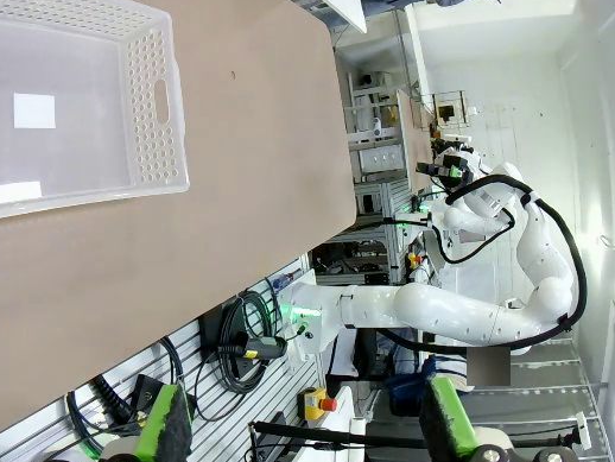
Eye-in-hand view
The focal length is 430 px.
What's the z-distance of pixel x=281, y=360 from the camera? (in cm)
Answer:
About 113.8 cm.
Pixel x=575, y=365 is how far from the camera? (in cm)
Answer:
About 392.6 cm from the camera.
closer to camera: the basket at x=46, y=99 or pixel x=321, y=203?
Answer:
The basket at x=46, y=99 sits closer.
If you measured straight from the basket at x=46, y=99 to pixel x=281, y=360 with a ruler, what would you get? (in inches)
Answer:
It's about 36.5 in.
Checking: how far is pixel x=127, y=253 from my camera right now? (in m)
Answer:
It's roughly 0.507 m from the lens.
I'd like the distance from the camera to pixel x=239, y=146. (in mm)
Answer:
I'd say 808 mm.
